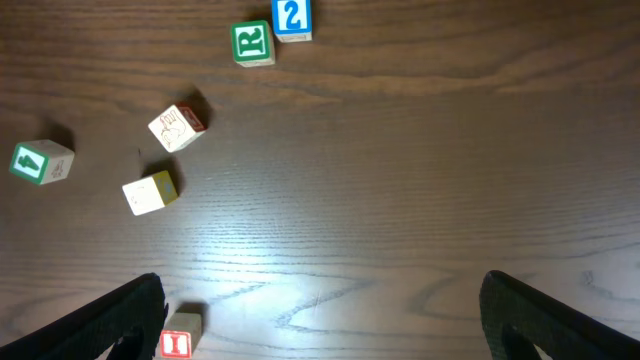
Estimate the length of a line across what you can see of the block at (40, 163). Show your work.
True size ≈ 4.1 cm
Endpoints: (34, 182), (49, 140)
Apparent size = √((49 − 34)² + (182 − 140)²) = 45 px
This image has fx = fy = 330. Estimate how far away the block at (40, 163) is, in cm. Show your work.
Distance = focal length × true size / apparent size = 330 × 4.1 / 45 = 30.1 cm
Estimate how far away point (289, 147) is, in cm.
30.6
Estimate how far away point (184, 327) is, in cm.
32.0
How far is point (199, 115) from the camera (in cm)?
30.2
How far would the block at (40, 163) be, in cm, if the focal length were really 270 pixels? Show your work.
Distance = focal length × true size / apparent size = 270 × 4.1 / 45 = 24.6 cm
